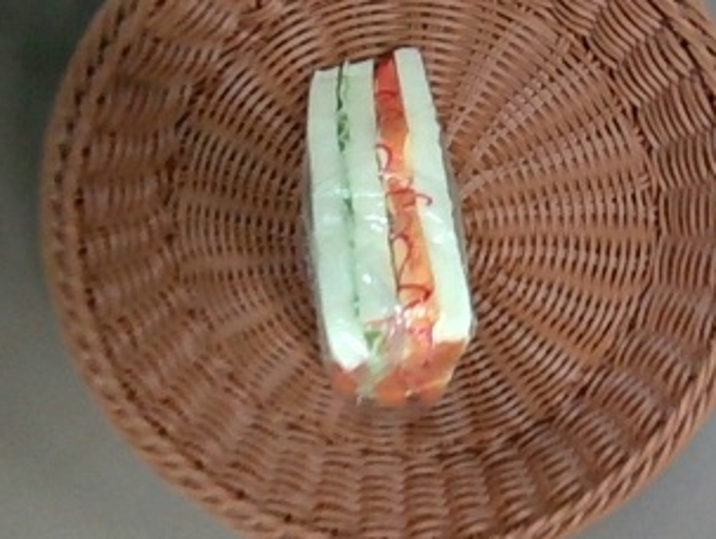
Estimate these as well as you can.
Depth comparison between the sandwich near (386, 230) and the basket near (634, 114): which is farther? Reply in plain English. The farther one is the basket.
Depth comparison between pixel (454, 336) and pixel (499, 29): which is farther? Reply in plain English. The farther one is pixel (499, 29).
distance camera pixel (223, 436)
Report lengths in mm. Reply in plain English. About 417 millimeters.
